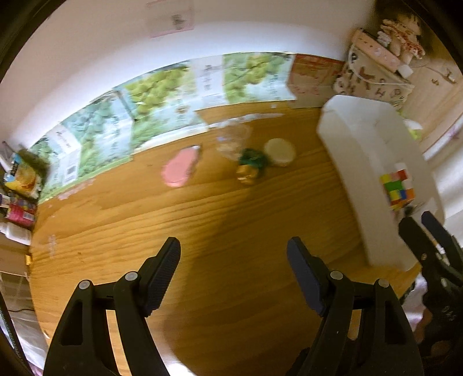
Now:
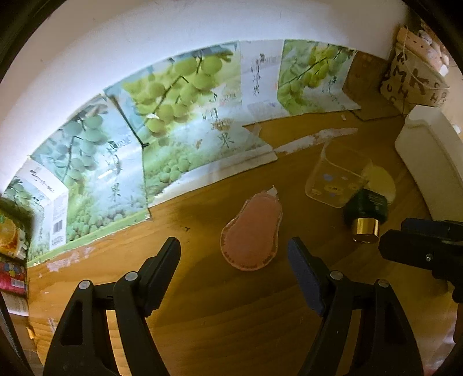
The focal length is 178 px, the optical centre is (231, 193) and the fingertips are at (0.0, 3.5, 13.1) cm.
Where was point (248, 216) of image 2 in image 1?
[178, 158]
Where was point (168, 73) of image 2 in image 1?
[149, 79]
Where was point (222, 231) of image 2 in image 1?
[164, 165]
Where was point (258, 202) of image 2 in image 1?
[185, 152]
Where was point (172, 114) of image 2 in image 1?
[153, 102]
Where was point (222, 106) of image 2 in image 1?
[184, 98]
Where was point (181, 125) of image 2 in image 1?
[158, 108]
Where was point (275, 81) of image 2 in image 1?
[220, 81]
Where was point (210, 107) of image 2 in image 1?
[176, 98]
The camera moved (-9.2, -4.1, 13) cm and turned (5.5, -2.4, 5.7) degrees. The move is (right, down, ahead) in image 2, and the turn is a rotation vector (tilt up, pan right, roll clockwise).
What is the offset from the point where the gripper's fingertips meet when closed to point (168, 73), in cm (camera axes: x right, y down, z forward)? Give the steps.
Same point in image 1: (149, 79)
Lens distortion: too large to triangulate
Depth ≈ 15.2 cm
Right of the camera ≈ -6.9 cm
Down from the camera ≈ -13.0 cm
From the fingertips = (right, down, depth) - fingertips = (-6.9, -13.0, 15.2) - (0.0, 3.5, 13.1) = (-6.9, -16.5, 2.1) cm
Would the fingertips close on that exact spot? no
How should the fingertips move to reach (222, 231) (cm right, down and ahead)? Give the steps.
Same point in image 1: (164, 165)
Lens distortion: too large to triangulate
Depth ≈ 14.8 cm
Right of the camera = (x - centre x) × depth / focal length = (222 - 231) × 14.8 / 178 = -0.7 cm
Down from the camera = (y - centre y) × depth / focal length = (231 - 193) × 14.8 / 178 = 3.2 cm
From the fingertips = (right, down, depth) - fingertips = (-0.7, 3.2, 14.8) - (0.0, 3.5, 13.1) = (-0.7, -0.3, 1.7) cm
Would the fingertips close on that exact spot? no
